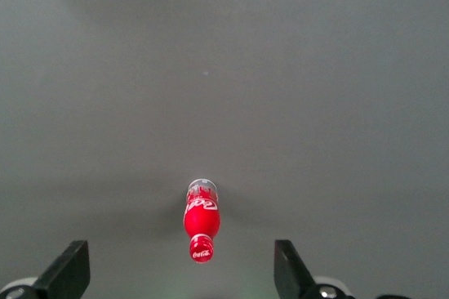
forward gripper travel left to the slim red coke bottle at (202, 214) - 0.269 m
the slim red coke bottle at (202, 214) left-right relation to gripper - Right
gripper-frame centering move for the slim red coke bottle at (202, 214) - Right: 0.015 m, down: 0.087 m
